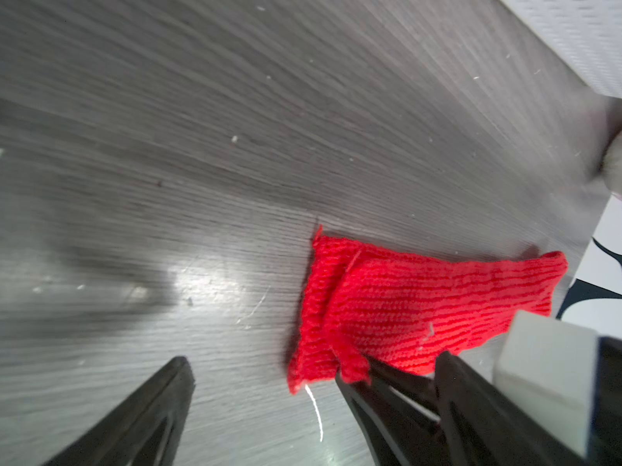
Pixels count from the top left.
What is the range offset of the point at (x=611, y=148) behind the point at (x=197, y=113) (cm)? Around 30.8 cm
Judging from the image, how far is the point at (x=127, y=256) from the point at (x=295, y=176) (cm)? Around 7.7 cm
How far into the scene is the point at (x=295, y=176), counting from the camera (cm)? Around 12.7 cm
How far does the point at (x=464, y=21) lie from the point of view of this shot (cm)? Around 15.8 cm
